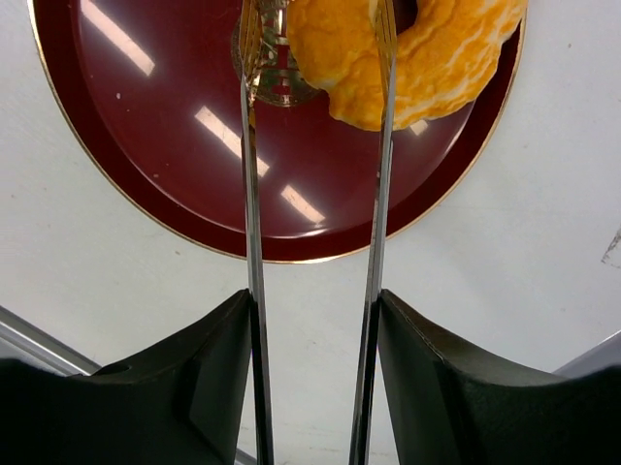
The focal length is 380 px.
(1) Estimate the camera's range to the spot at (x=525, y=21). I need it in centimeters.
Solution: 23.0 cm
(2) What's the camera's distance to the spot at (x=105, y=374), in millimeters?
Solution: 69 mm
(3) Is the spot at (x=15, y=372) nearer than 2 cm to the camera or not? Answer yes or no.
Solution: No
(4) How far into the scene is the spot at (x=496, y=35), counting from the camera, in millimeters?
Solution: 217 mm
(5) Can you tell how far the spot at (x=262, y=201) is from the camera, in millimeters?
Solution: 302 mm
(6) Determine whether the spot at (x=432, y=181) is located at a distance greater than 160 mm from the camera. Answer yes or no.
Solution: Yes
